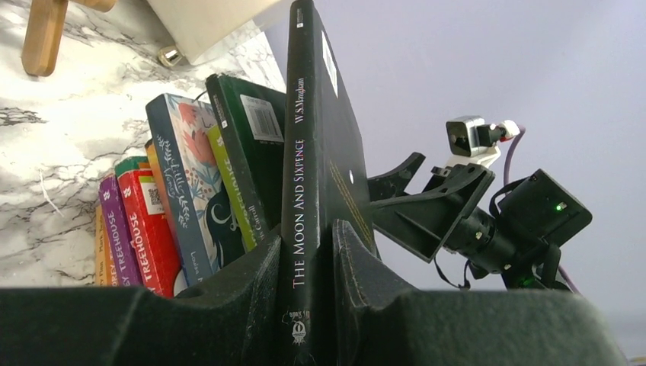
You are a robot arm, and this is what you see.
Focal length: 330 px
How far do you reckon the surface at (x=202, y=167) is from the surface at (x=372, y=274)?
163 mm

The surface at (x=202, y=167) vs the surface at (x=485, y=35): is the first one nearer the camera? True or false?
true

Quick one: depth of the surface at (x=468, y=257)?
373 mm

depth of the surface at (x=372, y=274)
85 mm

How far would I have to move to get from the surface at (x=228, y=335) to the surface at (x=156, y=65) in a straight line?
477 mm

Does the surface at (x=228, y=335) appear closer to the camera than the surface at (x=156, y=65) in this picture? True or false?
true

